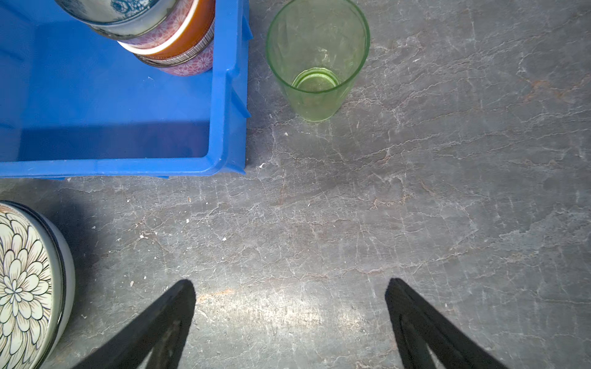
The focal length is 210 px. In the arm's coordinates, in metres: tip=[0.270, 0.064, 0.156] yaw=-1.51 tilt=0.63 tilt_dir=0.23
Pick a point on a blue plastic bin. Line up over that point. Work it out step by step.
Blue plastic bin: pixel (97, 114)
Going straight down, the gripper lands at: (304, 243)
Error right in the picture ≈ -0.282 m
Error up in the picture ≈ 0.158 m
Picture right, in the arm's axes = (cos(yaw), sin(yaw)) = (cos(-1.51), sin(-1.51)) = (0.061, -0.998)
Picture up, in the arm's axes = (-sin(yaw), cos(yaw)) = (0.998, 0.061)
Move = error right × picture right + error up × picture up = -0.282 × (0.061, -0.998) + 0.158 × (0.998, 0.061) = (0.140, 0.291) m
New position = tip + move = (0.270, 0.064) + (0.140, 0.291) = (0.410, 0.355) m
Distance to move = √(0.140² + 0.291²) = 0.323 m
Lined up already (within 0.02 m)? 0.323 ≥ 0.02, so no
